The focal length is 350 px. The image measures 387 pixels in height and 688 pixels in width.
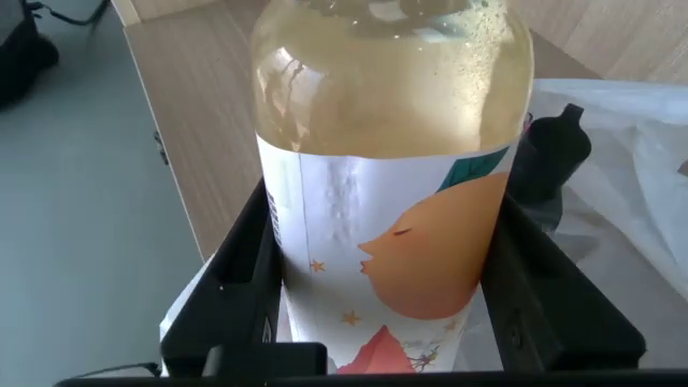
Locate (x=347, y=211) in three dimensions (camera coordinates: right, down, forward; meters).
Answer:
(0.002, 0.004, 0.073)

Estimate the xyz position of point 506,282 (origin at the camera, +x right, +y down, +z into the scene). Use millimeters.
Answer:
(40, 22, 84)

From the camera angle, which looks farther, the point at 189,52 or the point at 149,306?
the point at 149,306

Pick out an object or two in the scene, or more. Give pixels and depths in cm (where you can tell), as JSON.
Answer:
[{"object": "bag", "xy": [634, 129]}, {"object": "dark bottle", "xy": [559, 145], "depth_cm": 16.7}]

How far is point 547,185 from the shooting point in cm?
17.3

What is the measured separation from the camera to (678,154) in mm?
176

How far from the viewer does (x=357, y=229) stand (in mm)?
75

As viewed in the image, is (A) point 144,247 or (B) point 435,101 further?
(A) point 144,247

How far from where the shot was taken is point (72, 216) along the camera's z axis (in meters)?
1.07

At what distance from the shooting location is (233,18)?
17.62 inches

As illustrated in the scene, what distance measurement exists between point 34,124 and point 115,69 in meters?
0.35

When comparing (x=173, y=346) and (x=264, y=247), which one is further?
(x=264, y=247)

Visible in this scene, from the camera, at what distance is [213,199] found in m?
0.30

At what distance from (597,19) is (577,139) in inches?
10.68

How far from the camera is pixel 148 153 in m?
1.19

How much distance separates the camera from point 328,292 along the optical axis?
8.8 centimetres

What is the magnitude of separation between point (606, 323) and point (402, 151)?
2.02 inches

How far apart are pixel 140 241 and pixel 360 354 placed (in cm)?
109.6
